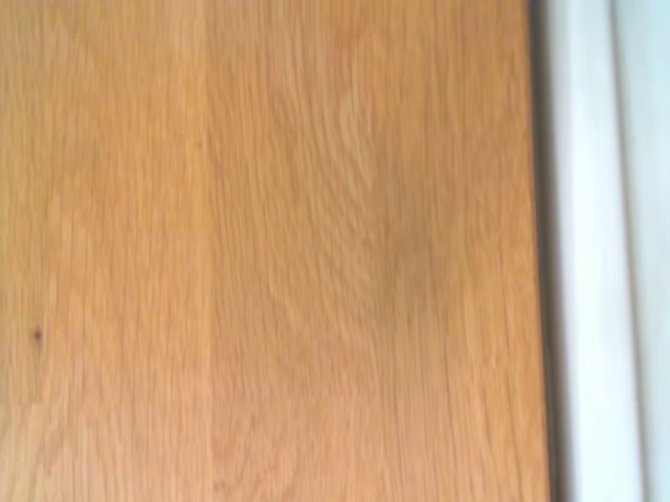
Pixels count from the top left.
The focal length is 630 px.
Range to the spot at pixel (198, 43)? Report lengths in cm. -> 19.7
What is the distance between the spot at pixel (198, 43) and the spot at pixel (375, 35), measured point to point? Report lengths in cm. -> 5.5
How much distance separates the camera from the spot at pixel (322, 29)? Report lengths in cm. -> 19.7
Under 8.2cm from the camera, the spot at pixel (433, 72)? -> nope
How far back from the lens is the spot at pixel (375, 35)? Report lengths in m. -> 0.197
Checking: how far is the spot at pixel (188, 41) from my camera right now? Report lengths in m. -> 0.197
